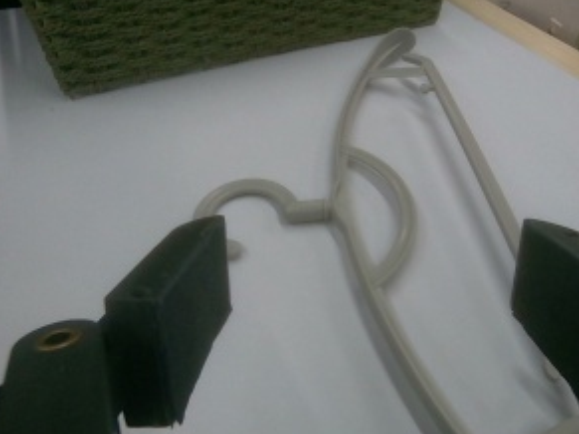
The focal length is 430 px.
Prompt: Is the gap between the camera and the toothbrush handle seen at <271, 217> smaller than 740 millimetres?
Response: I'd need a view that shows the toothbrush handle, and this one doesn't.

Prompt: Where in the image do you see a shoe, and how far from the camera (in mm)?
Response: No shoe in view, so I can't say.

Prompt: How far is the spot at <58, 108> from where the picture was taken? Roughly is fine. Answer in a sentence.
Response: The spot at <58, 108> has a depth from the camera of 353 millimetres.

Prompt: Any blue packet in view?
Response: No.

Prompt: Give the pixel coordinates of the basket.
Response: <209, 24>

Prompt: camera to the spot at <106, 0> distance pls
Roughly is fine. Answer in a sentence.
Response: The distance from the camera to the spot at <106, 0> comes out to 325 millimetres.

